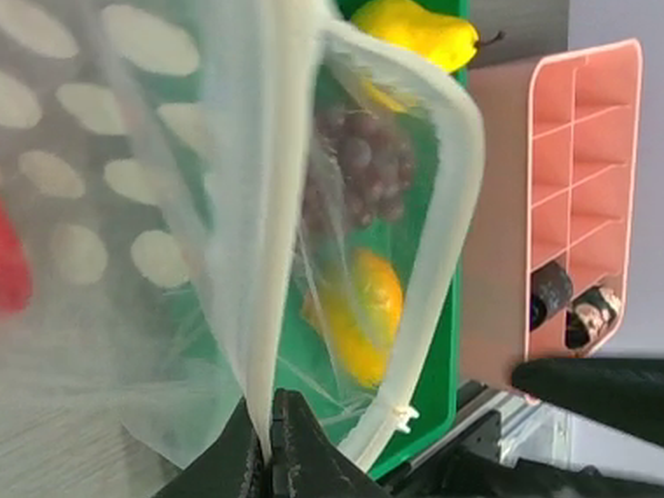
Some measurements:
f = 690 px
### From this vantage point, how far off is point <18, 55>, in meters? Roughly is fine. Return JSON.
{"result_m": 0.32}

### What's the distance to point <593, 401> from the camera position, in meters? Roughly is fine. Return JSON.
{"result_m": 0.15}

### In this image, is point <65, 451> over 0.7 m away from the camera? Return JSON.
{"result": false}

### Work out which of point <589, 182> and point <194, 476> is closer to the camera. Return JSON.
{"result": "point <194, 476>"}

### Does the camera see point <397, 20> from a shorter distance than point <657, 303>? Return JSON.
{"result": true}

